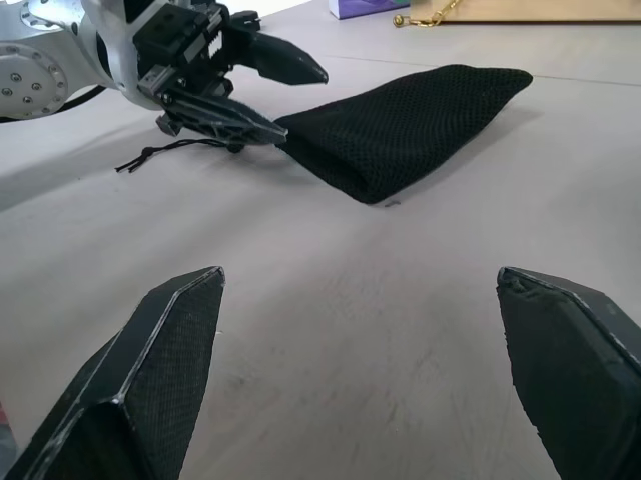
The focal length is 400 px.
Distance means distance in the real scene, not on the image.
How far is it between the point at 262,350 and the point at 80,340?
8.2 centimetres

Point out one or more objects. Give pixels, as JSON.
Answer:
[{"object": "thin black cord", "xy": [148, 152]}]

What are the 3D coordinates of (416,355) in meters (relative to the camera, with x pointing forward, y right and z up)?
(0.129, 0.032, -0.038)

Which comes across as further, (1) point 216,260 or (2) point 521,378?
(1) point 216,260

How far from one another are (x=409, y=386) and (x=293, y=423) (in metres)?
0.04

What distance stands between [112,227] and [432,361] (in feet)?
0.63

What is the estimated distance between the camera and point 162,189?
9.98 inches

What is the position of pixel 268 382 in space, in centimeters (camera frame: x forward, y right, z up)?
(13.1, -1.6, -4.8)

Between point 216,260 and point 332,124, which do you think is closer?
point 216,260

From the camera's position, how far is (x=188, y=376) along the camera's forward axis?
75mm

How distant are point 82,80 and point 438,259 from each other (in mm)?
264

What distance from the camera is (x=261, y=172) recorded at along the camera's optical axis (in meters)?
0.25

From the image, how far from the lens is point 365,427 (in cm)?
11.4

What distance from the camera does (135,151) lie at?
1.021 feet

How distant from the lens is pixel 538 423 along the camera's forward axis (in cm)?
7.8

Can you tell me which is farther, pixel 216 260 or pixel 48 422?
pixel 216 260

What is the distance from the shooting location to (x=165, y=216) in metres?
0.23

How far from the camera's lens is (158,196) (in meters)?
0.25
